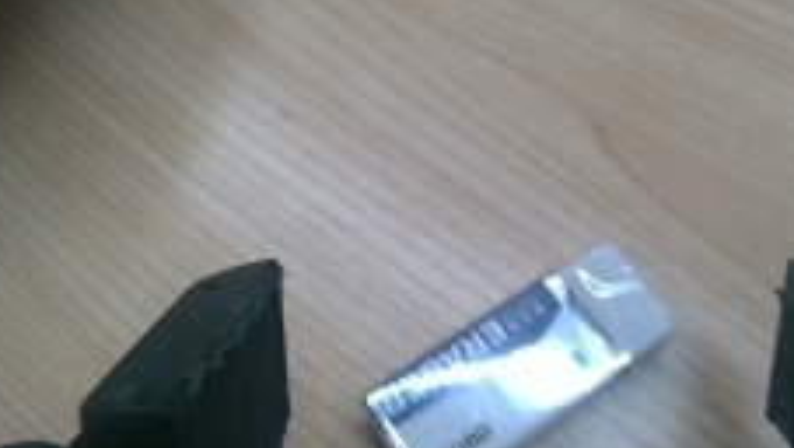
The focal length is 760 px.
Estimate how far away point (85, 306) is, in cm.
12.1
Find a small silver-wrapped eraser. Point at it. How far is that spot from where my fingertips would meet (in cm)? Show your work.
Where the fingertips would meet: at (523, 323), depth ≈ 11.2 cm
Small silver-wrapped eraser: at (519, 365), depth ≈ 10.6 cm
Ahead = object depth − fingertip depth = 10.6 − 11.2 = -0.6 cm
Right of the fingertips ≈ -0.1 cm
Down from the fingertips ≈ 0.5 cm
Straight-line distance = √(ahead² + right² + down²) = √((-0.6)² + (-0.1)² + 0.5²) = 0.8 cm
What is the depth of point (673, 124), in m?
0.134
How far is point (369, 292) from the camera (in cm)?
12.2
